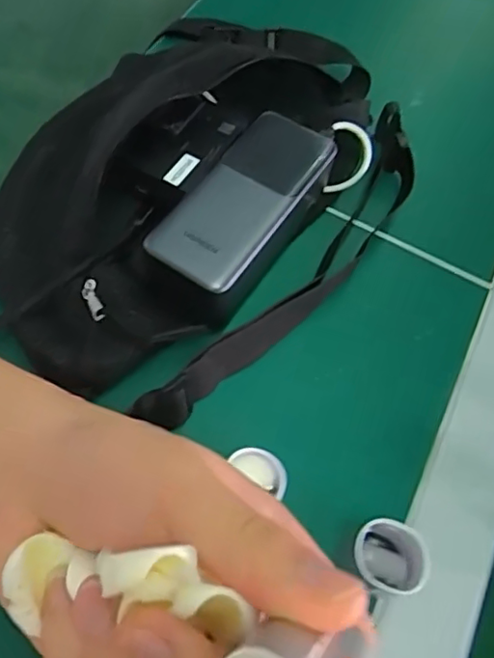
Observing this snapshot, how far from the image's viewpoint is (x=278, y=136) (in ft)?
1.153

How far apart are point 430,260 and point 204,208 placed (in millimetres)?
157

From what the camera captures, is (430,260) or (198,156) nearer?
(198,156)

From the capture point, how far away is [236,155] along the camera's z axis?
0.344m

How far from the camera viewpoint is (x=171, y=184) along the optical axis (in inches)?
13.67

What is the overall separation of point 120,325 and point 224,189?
0.096 metres

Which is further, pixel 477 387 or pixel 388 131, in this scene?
pixel 388 131

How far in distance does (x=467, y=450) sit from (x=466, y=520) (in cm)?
3.6

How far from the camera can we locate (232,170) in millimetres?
334

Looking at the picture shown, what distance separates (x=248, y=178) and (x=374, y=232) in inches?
4.09

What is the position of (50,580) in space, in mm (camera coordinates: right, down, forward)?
(-64, 78, 192)

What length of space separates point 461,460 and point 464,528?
0.033m

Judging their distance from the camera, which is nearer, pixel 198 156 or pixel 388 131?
pixel 198 156

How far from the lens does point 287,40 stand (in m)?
0.429

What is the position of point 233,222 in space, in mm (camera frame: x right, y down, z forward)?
(-10, -60, 316)

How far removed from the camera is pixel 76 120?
0.367 m

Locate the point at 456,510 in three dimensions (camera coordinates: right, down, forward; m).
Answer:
(0.103, 0.088, 0.329)

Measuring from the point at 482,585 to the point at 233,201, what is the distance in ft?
0.757

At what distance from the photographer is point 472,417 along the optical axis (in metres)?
0.351

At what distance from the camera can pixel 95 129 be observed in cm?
36.3

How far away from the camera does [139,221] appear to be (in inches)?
13.89
